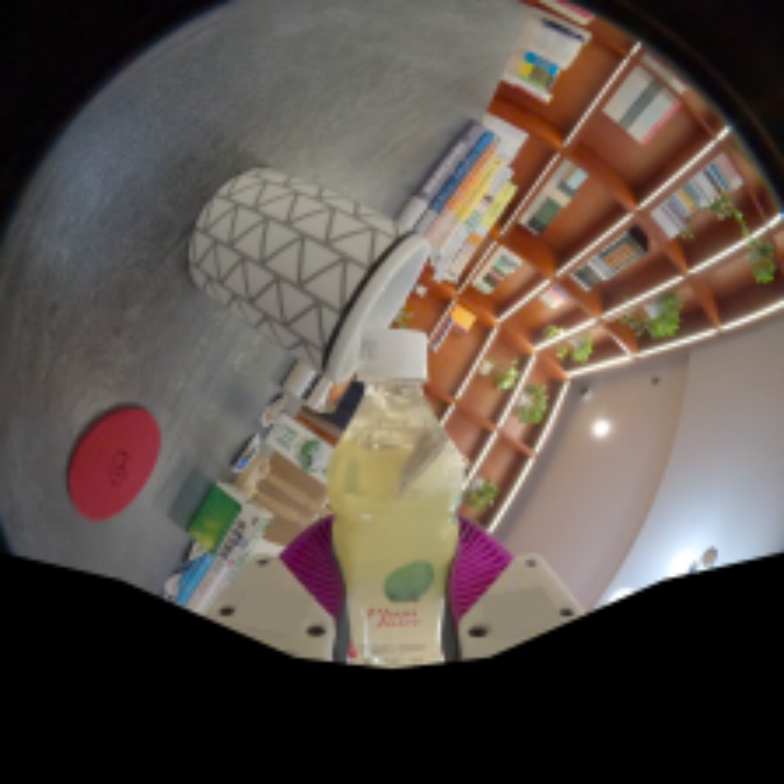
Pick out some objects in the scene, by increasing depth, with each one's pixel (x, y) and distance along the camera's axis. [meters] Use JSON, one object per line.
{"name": "white patterned basket", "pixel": [306, 264], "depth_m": 0.097}
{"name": "green box", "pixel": [218, 509], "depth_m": 0.293}
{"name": "book", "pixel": [460, 148], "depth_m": 0.315}
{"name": "book", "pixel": [488, 138], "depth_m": 0.315}
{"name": "book", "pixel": [554, 295], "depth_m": 1.968}
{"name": "green potted plant", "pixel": [579, 348], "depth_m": 2.159}
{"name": "green potted plant", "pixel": [481, 491], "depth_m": 2.368}
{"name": "green potted plant", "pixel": [533, 400], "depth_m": 2.475}
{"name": "green potted plant", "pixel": [505, 376], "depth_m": 2.514}

